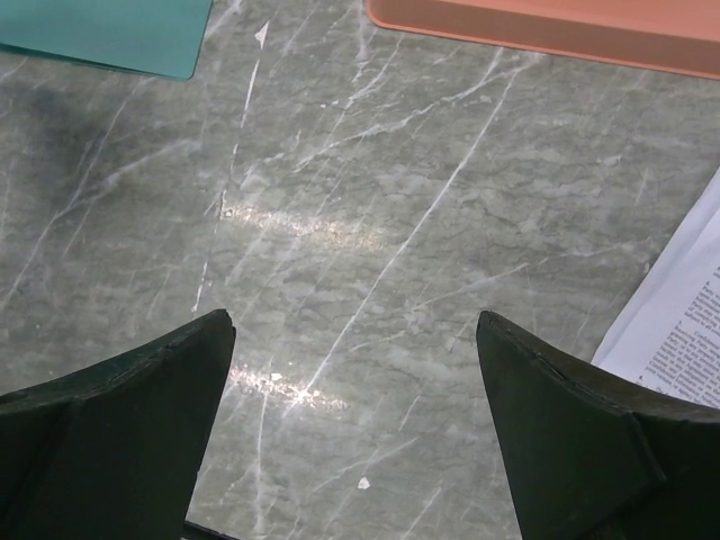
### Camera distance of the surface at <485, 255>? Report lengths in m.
0.34 metres.

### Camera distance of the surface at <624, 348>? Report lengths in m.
0.31 metres.

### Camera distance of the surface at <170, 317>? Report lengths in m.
0.38 metres.

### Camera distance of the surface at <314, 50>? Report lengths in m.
0.38 metres.

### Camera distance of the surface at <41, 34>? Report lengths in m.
0.43 metres.

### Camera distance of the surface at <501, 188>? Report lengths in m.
0.34 metres.

